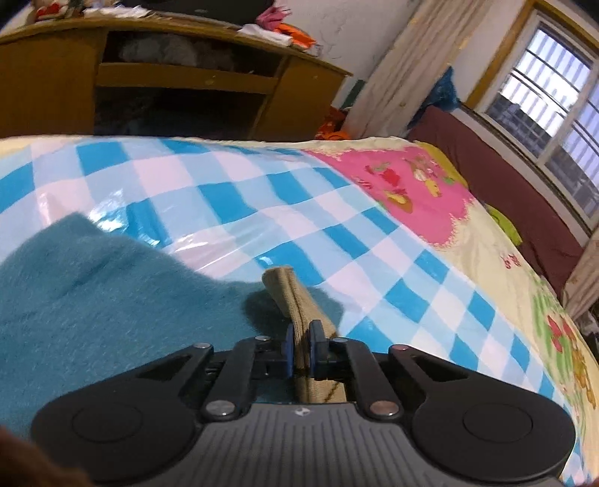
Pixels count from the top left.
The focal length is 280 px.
distance between the teal garment at (x=112, y=300) and pixel (x=393, y=333)	0.242 meters.
pixel (x=367, y=120) rearward offset from pixel (x=80, y=243)	1.636 meters.
the teal garment at (x=112, y=300) depth (from camera)	0.127 meters.
which farther pixel (x=393, y=333) or pixel (x=369, y=198)	Pixel (x=369, y=198).
depth reading for pixel (x=136, y=184)	0.220 meters.
3D distance between pixel (x=367, y=120) and pixel (x=80, y=243)	2.003 meters.
pixel (x=273, y=93) depth beyond pixel (x=224, y=212)	0.590 meters.
